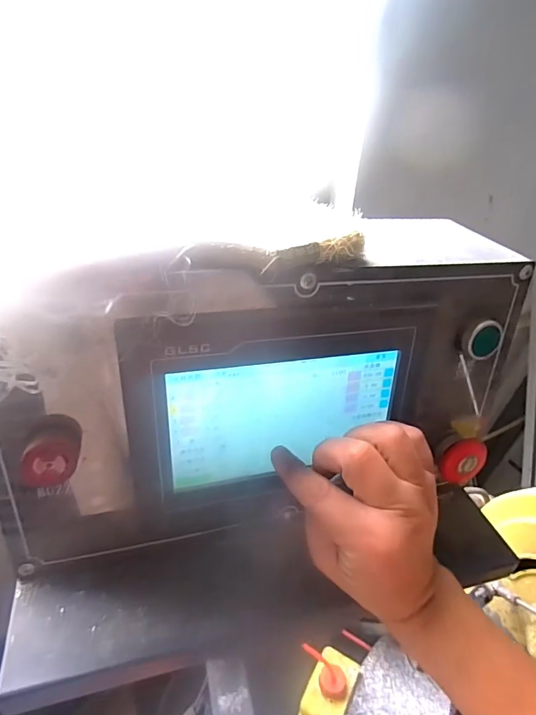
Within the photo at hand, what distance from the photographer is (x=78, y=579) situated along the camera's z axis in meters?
0.291

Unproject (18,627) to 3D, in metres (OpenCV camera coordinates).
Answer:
(-0.153, 0.166, 0.266)

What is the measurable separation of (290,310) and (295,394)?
0.197 feet

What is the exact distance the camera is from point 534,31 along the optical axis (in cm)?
69.0

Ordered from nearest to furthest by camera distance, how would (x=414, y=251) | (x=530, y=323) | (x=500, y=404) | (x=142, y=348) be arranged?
(x=142, y=348), (x=414, y=251), (x=530, y=323), (x=500, y=404)

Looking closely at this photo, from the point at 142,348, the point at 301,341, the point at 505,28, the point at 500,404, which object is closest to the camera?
the point at 142,348

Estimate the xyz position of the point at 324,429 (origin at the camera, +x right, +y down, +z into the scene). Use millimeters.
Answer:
(39, 50, 303)

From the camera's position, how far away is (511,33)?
0.697 meters

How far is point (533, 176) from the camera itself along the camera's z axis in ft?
2.580

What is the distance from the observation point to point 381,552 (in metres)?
0.233

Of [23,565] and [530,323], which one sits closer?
[23,565]

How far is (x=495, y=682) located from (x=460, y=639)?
1.04 inches

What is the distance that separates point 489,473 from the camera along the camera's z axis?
1093 mm

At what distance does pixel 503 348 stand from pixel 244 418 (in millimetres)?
204

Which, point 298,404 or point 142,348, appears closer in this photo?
point 142,348

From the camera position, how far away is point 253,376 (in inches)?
10.65

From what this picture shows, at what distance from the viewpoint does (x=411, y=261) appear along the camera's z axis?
28.3cm

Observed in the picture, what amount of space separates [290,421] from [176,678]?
1.191m

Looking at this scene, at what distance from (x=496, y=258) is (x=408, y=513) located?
18.6 cm

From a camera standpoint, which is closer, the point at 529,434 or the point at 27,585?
the point at 27,585

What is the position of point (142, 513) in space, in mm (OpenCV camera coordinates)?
(-82, 102, 285)

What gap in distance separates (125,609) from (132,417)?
132mm

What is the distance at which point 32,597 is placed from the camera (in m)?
0.283
